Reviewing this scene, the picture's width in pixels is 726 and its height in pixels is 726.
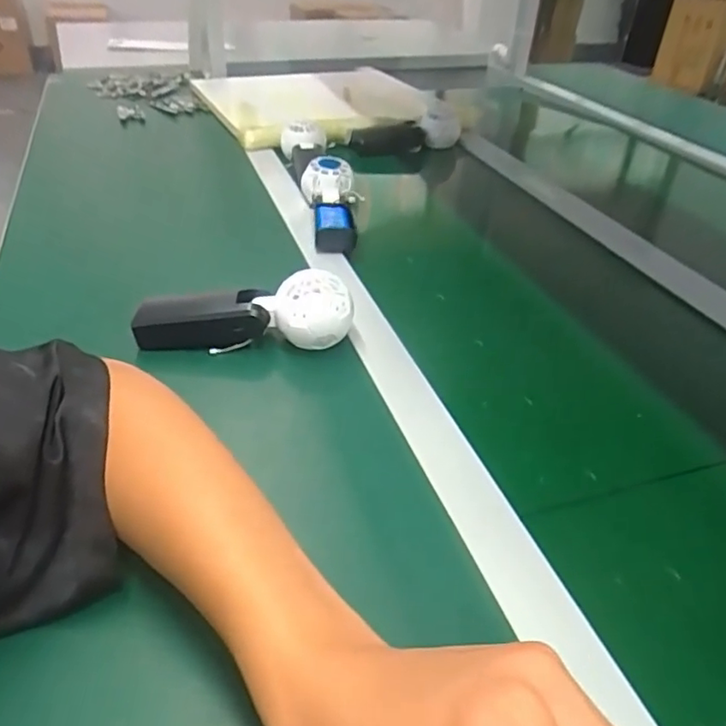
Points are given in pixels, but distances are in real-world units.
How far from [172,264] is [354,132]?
511mm

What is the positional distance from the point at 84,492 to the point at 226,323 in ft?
0.640

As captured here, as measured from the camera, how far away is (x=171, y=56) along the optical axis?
4.072 ft

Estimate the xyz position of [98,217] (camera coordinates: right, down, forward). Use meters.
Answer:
(-0.535, -0.293, 1.191)

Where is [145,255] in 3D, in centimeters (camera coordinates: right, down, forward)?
(-44.2, -21.8, 119.7)

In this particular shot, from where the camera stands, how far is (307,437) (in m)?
0.426

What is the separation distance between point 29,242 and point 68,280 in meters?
0.119

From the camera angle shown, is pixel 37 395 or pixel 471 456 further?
pixel 471 456

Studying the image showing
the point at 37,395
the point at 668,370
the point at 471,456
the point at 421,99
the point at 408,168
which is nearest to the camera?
the point at 37,395

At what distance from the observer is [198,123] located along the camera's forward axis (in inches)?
37.32

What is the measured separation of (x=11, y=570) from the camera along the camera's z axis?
28.3 centimetres

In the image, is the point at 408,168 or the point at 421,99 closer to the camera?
the point at 408,168

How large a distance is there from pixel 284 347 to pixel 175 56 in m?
1.060

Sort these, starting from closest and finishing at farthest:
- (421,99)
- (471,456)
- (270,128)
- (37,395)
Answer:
(37,395)
(471,456)
(270,128)
(421,99)

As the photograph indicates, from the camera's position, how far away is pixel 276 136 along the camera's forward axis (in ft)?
2.666

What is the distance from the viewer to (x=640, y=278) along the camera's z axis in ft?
2.000

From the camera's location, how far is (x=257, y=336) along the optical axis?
1.545ft

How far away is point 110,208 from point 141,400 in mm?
979

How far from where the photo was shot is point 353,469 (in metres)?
0.408

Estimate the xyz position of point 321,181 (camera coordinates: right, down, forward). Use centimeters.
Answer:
(-4.7, -20.6, 67.1)

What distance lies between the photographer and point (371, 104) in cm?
122.2

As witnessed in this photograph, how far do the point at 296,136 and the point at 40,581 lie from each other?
66.6cm
